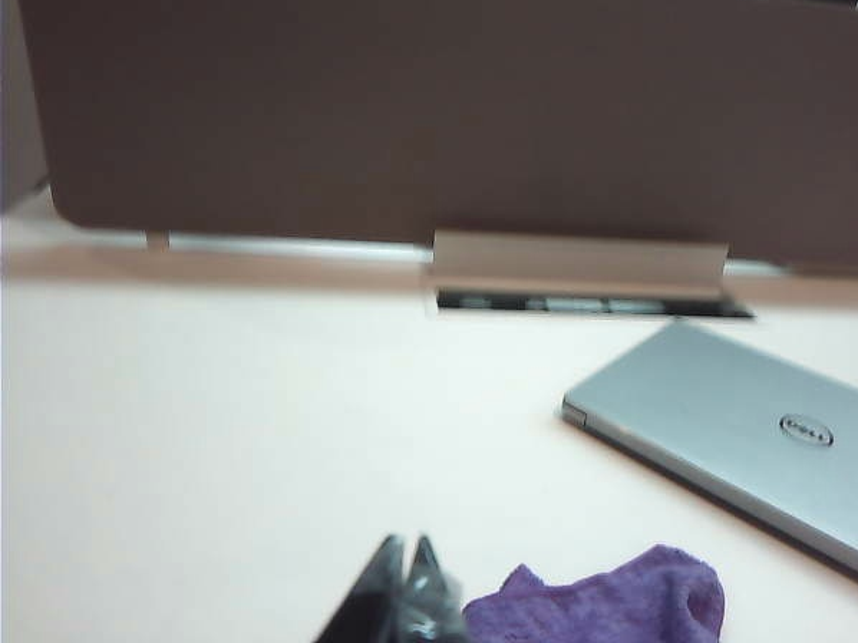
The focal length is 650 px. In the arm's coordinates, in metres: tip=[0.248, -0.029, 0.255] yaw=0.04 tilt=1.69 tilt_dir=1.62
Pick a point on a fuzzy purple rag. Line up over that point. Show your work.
Fuzzy purple rag: pixel (665, 596)
Going straight down, the gripper lands: below the image
Error right in the image ≈ 0.132 m
Error up in the image ≈ 0.201 m
Image right, in the arm's axes = (cos(yaw), sin(yaw)) = (cos(0.04), sin(0.04)) = (0.999, 0.040)
Image up, in the arm's axes = (-sin(yaw), cos(yaw)) = (-0.040, 0.999)
Move = error right × image right + error up × image up = 0.132 × (0.999, 0.040) + 0.201 × (-0.040, 0.999) = (0.124, 0.206) m
New position = tip + move = (0.248, -0.029) + (0.124, 0.206) = (0.372, 0.177) m
Distance to move = √(0.124² + 0.206²) = 0.240 m
Lined up before the move (within 0.02 m)? 0.240 ≥ 0.02, so no
